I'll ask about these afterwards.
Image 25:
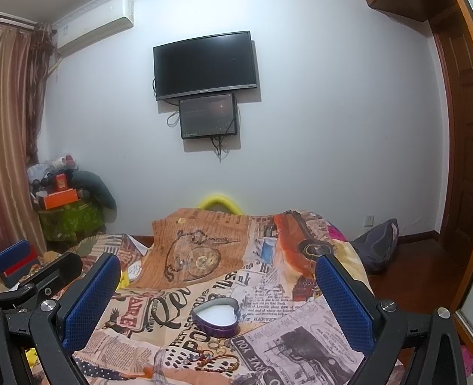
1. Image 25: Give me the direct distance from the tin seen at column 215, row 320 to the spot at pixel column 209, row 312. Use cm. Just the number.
2.7
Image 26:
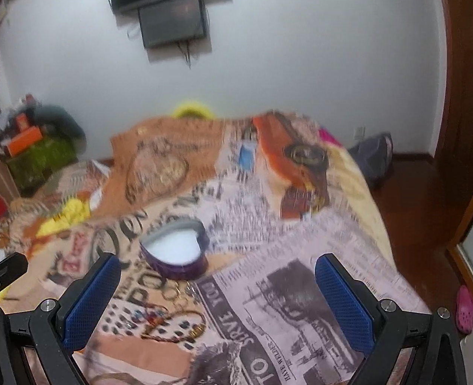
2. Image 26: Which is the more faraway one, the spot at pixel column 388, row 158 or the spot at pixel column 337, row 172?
spot at pixel column 388, row 158
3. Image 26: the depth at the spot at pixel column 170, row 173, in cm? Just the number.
66.4
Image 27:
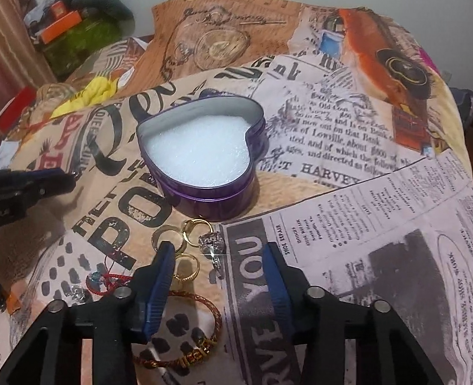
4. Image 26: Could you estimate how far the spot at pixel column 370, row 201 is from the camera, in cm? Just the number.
56.2
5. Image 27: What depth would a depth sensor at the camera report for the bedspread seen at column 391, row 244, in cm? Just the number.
12.4
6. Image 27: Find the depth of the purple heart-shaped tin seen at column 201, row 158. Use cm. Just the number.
15.6
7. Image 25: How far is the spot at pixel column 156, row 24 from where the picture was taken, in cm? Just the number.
141.9
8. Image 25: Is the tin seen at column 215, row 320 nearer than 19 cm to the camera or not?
nope
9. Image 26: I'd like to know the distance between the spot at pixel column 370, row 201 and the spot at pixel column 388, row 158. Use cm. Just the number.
102.5
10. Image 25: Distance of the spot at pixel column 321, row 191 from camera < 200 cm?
yep
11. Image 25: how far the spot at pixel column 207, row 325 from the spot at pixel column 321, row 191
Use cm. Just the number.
144.6
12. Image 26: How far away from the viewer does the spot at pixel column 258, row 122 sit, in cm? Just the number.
84.1
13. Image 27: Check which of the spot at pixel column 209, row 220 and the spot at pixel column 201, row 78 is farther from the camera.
spot at pixel column 201, row 78
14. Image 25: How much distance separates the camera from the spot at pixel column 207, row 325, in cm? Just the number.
39.2
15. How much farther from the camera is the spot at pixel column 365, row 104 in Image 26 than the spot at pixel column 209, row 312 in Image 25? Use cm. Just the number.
96.3
